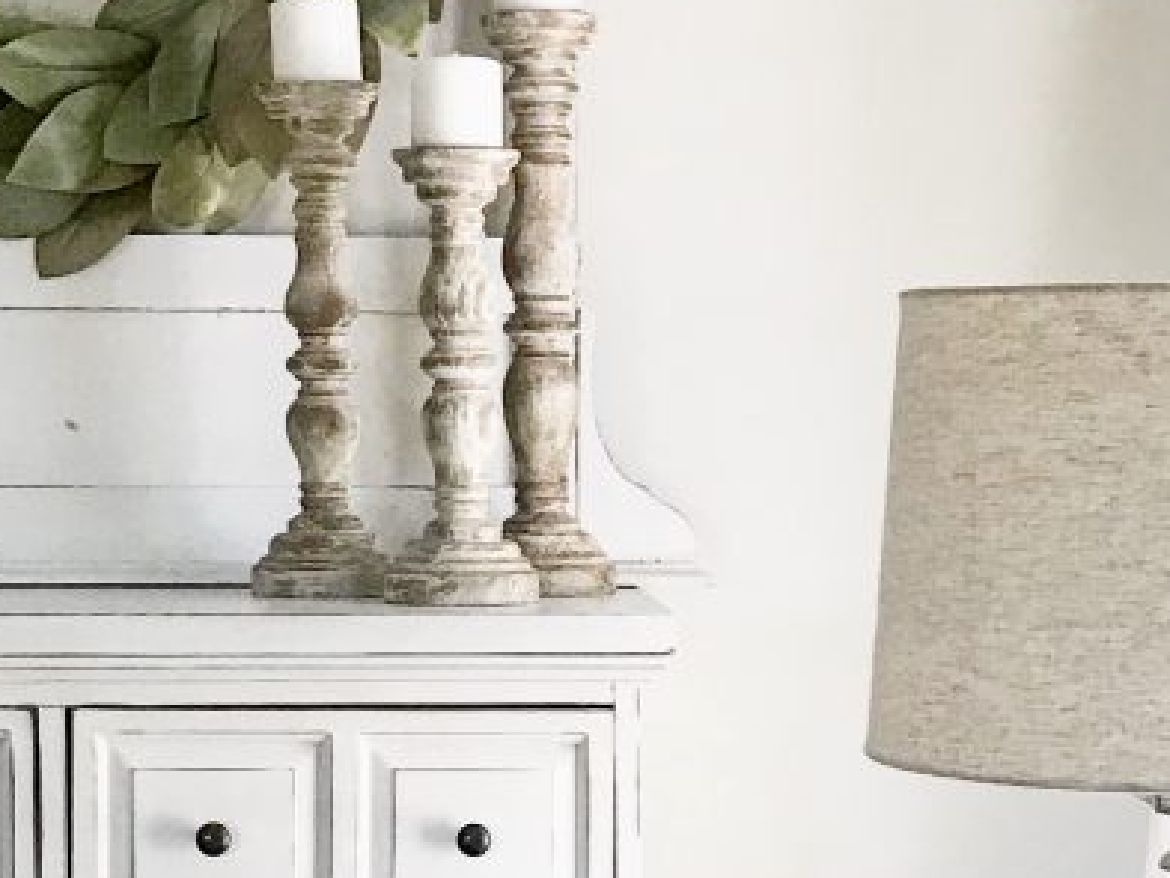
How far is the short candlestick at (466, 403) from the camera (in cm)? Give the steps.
Endpoints: (466, 147), (463, 606)
Real span ≈ 36.7 cm
Span in pixels = sqrt((466 - 463)^2 + (606 - 147)^2) = 459 px
Focal length ≈ 3130 px
Depth = focal length * real span / span in pixels = 3130 * 36.7 / 459 = 250.3 cm
